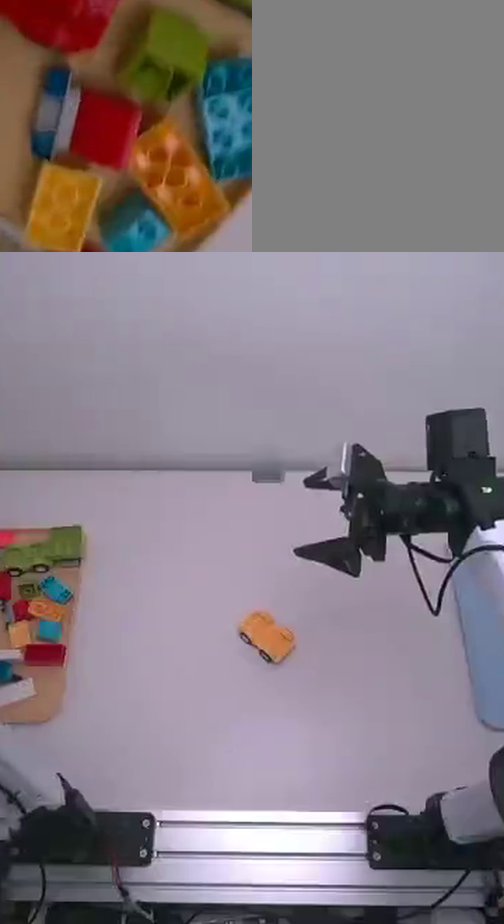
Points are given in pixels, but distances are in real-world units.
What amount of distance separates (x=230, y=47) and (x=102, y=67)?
0.229 ft

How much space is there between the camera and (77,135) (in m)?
0.237

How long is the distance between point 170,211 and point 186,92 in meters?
0.065

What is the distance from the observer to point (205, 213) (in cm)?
26.0

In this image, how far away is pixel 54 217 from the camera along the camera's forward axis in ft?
0.806

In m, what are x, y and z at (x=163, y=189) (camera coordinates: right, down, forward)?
(0.019, 0.034, 0.252)

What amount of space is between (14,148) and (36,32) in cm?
7.2

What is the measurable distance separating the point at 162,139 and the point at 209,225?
2.88 inches

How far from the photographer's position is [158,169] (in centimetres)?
24.8

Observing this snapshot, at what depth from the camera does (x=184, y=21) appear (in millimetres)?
239

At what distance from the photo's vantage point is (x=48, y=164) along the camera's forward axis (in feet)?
0.777

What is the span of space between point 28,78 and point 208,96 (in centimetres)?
9.4

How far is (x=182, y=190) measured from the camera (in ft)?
0.831

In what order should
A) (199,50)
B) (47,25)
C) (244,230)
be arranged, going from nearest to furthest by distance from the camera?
(47,25) < (199,50) < (244,230)

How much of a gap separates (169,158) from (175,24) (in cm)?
6.9

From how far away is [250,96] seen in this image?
246 mm

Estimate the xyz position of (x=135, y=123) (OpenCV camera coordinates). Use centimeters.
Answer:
(0.4, -0.1, 23.3)

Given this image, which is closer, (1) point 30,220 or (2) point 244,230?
(1) point 30,220

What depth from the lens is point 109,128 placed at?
23.3 cm

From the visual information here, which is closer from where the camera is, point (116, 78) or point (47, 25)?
point (47, 25)

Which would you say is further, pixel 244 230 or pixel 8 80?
pixel 244 230

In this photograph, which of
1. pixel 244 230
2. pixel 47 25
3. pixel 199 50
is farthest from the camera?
pixel 244 230

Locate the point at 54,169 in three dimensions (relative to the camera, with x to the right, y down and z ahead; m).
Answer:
(-0.037, 0.023, 0.237)
